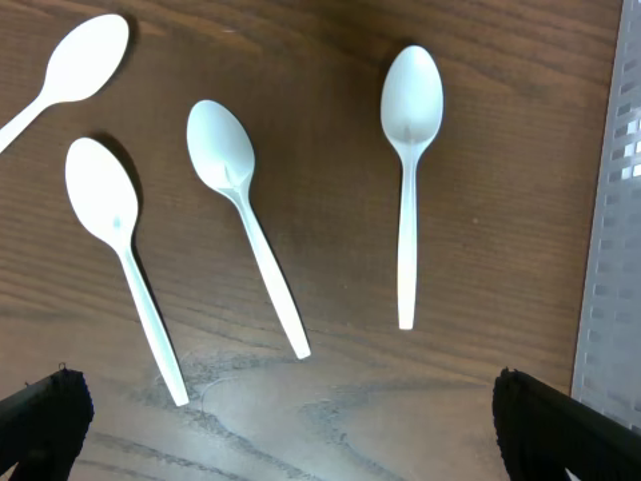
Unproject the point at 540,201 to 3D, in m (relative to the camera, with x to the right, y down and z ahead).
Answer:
(0.136, -0.025, 0.281)

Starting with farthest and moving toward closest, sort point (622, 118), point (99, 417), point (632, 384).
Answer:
1. point (622, 118)
2. point (99, 417)
3. point (632, 384)

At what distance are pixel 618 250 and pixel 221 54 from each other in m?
0.262

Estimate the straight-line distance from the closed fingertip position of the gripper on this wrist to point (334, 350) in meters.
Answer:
0.176

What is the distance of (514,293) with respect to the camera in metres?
0.278

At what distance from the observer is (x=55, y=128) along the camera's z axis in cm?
25.6

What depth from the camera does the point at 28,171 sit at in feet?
0.831

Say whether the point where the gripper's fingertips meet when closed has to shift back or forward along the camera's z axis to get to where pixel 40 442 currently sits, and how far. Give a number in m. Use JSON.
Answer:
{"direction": "back", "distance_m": 0.020}

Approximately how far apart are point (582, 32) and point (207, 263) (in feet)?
0.914

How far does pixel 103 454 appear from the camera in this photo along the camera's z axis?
0.828 ft

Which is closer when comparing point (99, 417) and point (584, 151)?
point (99, 417)

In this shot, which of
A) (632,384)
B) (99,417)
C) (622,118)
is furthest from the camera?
(622,118)

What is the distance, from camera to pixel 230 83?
26.6 centimetres

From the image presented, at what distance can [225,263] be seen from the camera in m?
0.262

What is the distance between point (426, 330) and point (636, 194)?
0.452 feet

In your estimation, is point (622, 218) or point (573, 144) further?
point (573, 144)

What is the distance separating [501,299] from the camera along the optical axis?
0.908 ft

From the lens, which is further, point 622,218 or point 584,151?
point 584,151

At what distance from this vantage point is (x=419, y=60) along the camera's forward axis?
0.858 ft

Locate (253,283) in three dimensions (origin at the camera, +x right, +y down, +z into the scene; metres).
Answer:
(-0.042, 0.027, 0.263)

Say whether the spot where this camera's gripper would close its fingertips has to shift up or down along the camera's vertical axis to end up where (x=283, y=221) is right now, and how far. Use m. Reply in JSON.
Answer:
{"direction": "up", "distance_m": 0.046}

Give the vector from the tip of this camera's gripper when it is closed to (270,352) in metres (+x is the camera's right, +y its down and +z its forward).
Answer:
(-0.023, 0.034, 0.168)

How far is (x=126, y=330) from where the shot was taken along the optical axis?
0.839 feet

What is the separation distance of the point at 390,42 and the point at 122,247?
0.209m

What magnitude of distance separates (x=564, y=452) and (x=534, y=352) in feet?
0.736

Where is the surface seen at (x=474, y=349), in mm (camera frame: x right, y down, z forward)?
(94, 67, 274)

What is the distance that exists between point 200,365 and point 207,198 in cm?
10.2
